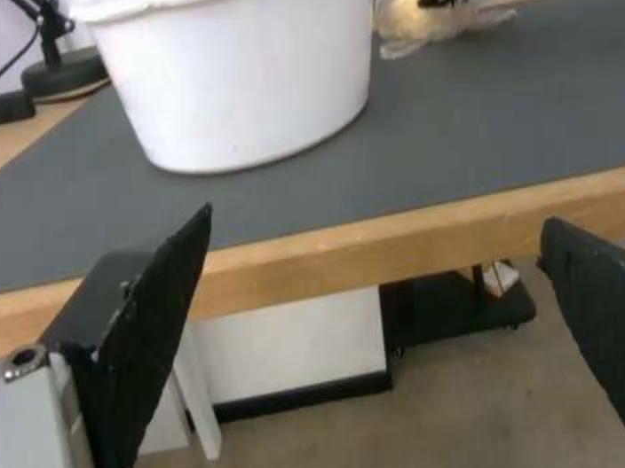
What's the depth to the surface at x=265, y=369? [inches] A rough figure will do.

About 47 inches.

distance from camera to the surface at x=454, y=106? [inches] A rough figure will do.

About 13 inches.

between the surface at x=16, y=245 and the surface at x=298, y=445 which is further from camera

The surface at x=298, y=445.

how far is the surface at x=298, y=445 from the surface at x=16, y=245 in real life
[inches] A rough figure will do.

About 37 inches.

